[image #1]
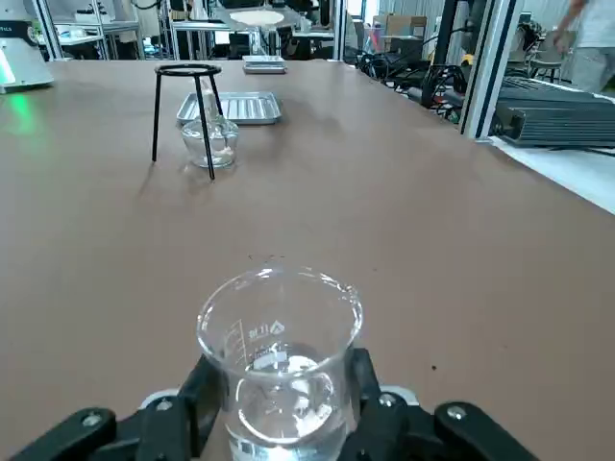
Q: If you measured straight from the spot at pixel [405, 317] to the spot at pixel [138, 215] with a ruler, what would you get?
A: ~29 centimetres
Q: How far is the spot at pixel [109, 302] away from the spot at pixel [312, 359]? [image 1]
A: ~19 centimetres
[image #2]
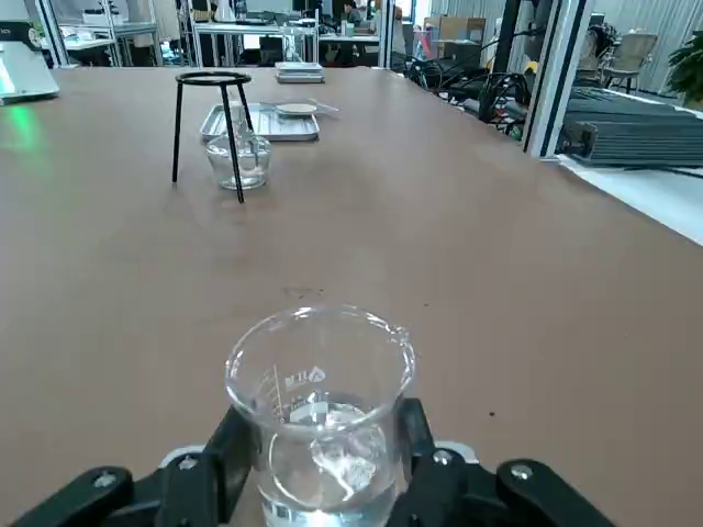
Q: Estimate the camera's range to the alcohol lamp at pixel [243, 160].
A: ~49 centimetres
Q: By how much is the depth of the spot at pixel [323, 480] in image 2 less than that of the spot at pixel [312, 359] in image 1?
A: 3 centimetres
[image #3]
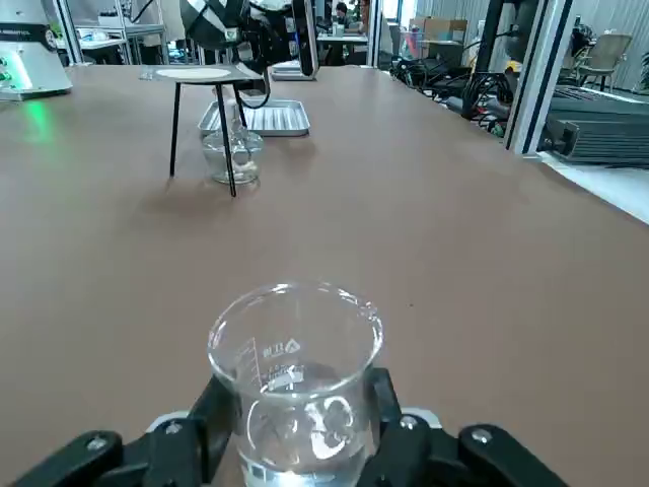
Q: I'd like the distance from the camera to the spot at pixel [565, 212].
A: ~46 centimetres
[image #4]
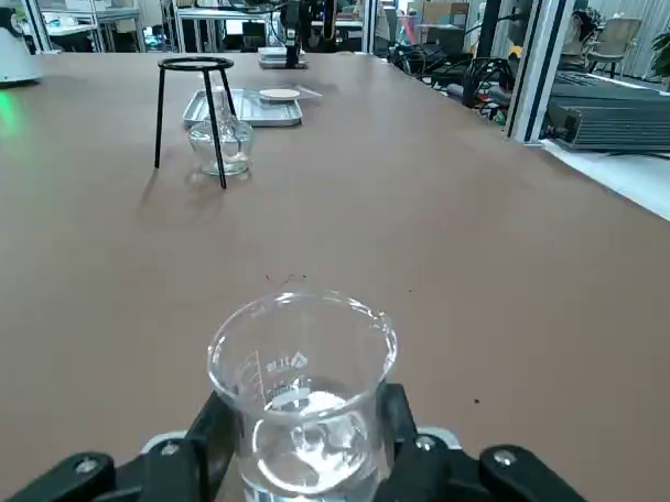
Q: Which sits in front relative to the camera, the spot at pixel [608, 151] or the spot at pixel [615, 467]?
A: the spot at pixel [615, 467]
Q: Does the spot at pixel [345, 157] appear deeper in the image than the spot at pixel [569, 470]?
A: yes
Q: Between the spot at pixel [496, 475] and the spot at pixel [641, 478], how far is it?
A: ~16 centimetres
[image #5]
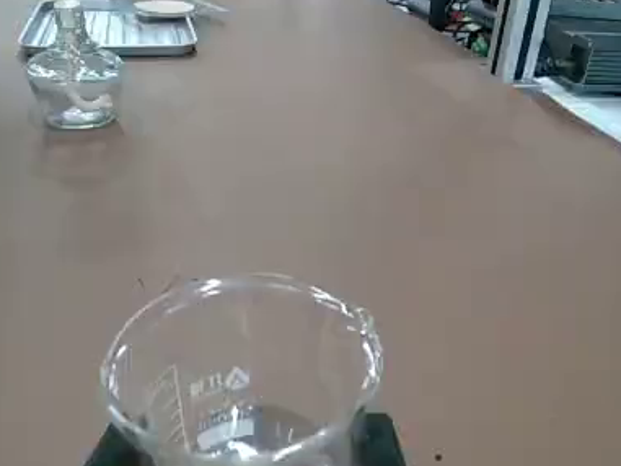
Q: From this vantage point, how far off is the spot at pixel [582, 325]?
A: ~33 centimetres
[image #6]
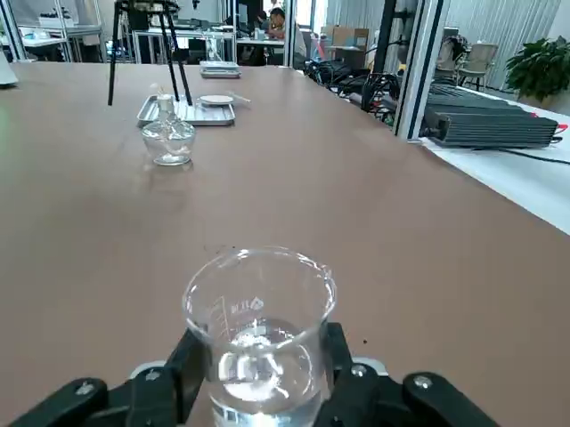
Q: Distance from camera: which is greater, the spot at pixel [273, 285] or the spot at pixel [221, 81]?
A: the spot at pixel [221, 81]
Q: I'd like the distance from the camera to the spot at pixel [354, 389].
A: ~10 centimetres
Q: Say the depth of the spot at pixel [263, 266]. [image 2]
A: ~37 centimetres
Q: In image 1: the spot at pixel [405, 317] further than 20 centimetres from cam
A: yes
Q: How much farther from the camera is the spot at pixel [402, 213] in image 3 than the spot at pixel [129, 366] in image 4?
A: 19 centimetres
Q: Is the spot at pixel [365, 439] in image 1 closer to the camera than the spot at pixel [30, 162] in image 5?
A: yes
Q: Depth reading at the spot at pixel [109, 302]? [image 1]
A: ~28 centimetres
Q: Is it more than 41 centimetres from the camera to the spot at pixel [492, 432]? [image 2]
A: no
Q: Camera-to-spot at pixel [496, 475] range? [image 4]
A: ~9 centimetres
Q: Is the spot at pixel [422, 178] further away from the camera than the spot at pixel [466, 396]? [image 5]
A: yes
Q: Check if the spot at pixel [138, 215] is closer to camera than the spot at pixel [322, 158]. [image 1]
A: yes
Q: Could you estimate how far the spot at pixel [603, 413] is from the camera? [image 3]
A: ~22 centimetres
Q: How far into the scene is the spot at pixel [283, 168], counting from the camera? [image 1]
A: ~52 centimetres
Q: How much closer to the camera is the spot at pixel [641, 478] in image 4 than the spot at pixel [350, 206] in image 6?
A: 24 centimetres
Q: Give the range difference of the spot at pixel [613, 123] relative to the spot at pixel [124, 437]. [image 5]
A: ~50 centimetres
